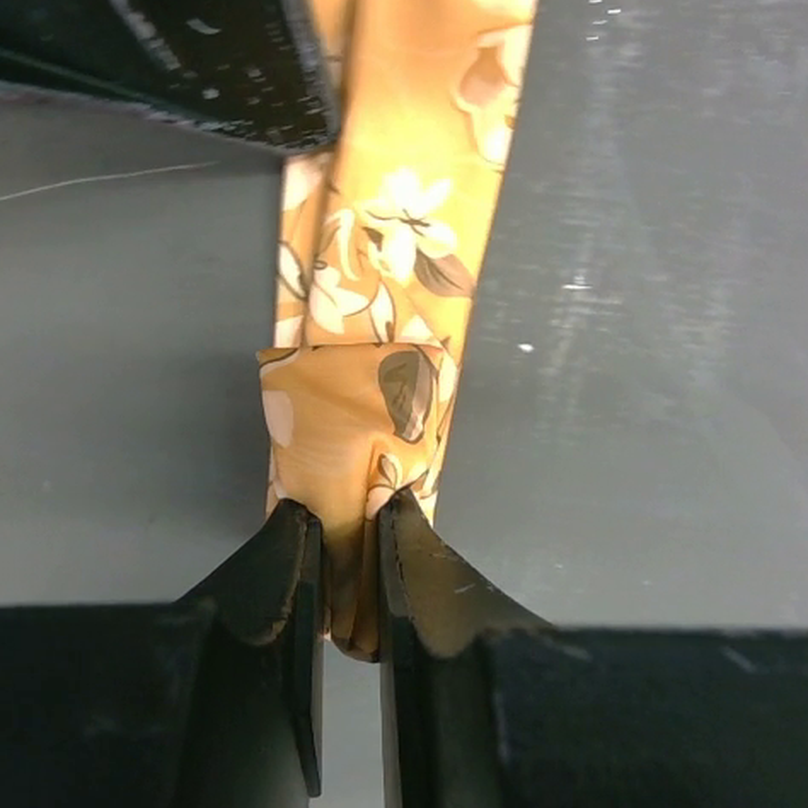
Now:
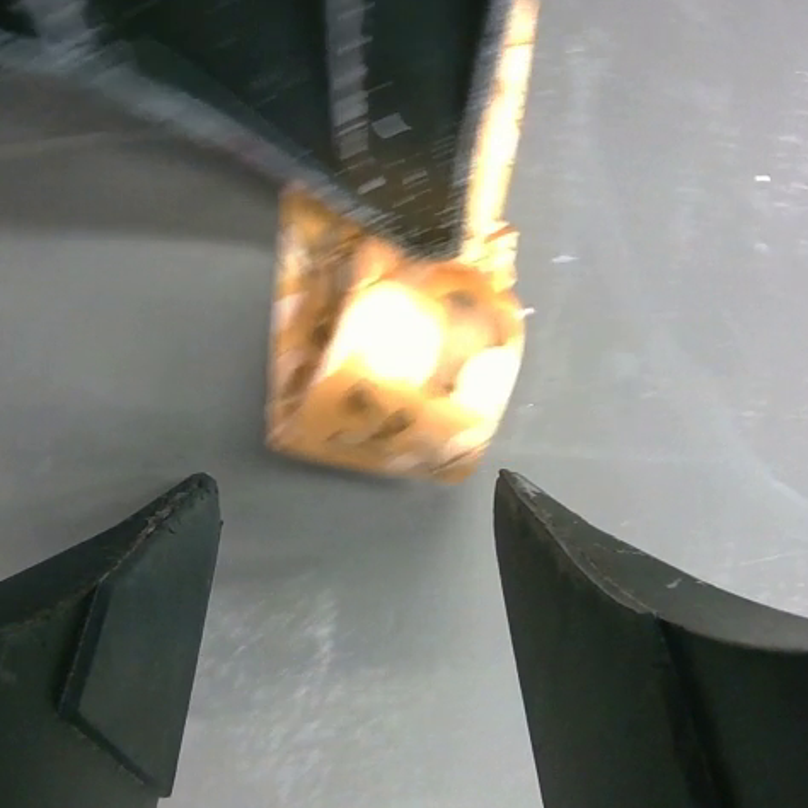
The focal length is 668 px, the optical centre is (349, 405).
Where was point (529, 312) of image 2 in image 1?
[529, 347]
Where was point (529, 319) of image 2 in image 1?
[530, 353]
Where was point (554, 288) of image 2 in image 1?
[563, 320]
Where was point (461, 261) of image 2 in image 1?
moved
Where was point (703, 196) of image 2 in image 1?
[764, 205]
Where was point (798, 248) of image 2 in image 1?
out of view
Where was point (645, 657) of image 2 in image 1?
on the gripper
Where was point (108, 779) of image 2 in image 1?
on the gripper
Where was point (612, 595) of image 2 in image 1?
on the gripper
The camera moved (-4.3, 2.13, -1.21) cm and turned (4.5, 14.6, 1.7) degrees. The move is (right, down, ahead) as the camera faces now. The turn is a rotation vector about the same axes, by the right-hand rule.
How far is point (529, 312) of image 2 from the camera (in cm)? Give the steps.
Same point in image 1: (529, 347)
Lens distortion: small
Without the rotation = (529, 347) rotated by (-4.5, -14.6, -1.7) degrees = (353, 398)
Parallax in x = 353 - 529 = -176 px
Pixels from centre = 353 - 349 = 4 px
Depth = (focal length * move right - pixels from centre * move ahead) / parallax = (668 * (-4.3) - 4 * (-1.21)) / (-176) = (-2872.4 - (-4.84)) / (-176) = -2867.56 / (-176) = 16.3 cm
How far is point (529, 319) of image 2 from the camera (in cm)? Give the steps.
Same point in image 1: (530, 353)
Lens distortion: small
Without the rotation = (530, 353) rotated by (-4.5, -14.6, -1.7) degrees = (354, 404)
Parallax in x = 354 - 529 = -175 px
Pixels from centre = 354 - 349 = 5 px
Depth = (focal length * move right - pixels from centre * move ahead) / parallax = (668 * (-4.3) - 5 * (-1.21)) / (-175) = (-2872.4 - (-6.05)) / (-175) = -2866.35 / (-175) = 16.4 cm
